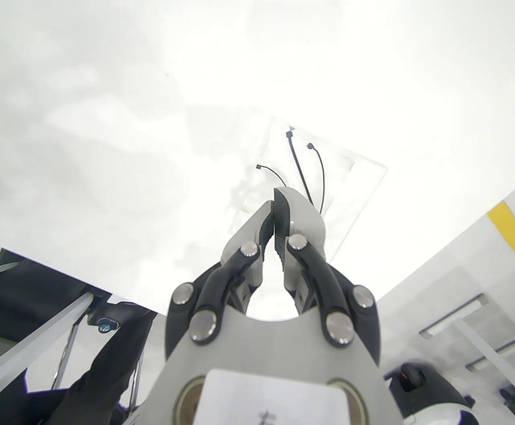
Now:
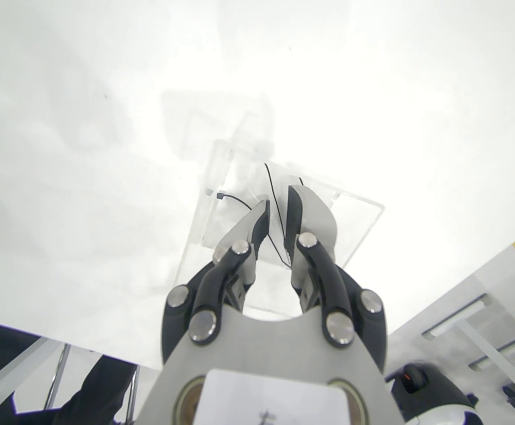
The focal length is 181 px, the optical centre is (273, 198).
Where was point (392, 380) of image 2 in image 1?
[390, 379]
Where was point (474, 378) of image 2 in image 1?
[471, 380]
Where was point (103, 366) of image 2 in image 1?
[112, 348]
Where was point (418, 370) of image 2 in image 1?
[415, 369]
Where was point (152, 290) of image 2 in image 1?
[184, 244]
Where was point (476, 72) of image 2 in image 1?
[449, 66]
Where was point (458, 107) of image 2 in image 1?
[436, 94]
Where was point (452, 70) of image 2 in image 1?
[429, 64]
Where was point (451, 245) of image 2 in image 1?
[433, 212]
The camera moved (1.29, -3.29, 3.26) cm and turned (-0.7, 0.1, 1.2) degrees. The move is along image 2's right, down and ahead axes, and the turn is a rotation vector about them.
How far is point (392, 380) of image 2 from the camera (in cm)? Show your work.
Same point in image 1: (390, 379)
Lens distortion: small
With the camera's turn undone = (390, 379) rotated by (0.7, -0.1, -1.2) degrees = (392, 372)
Parallax in y = 372 - 380 = -8 px, too small to triangulate
Depth ≈ 139.1 cm
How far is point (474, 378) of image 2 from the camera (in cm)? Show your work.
Same point in image 1: (471, 380)
Lens distortion: too large to triangulate
Depth ≈ 157.2 cm
